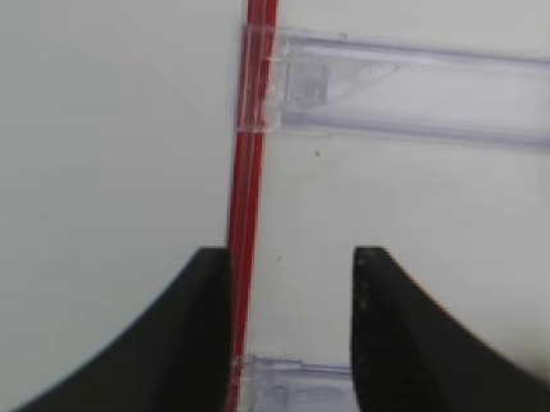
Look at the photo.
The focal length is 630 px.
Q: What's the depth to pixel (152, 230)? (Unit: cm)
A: About 25.6 centimeters.
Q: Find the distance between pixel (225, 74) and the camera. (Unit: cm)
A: About 22.9 centimeters.
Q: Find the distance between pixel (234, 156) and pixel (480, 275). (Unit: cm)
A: About 11.1 centimeters.
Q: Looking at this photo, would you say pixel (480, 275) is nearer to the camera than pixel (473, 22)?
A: No.
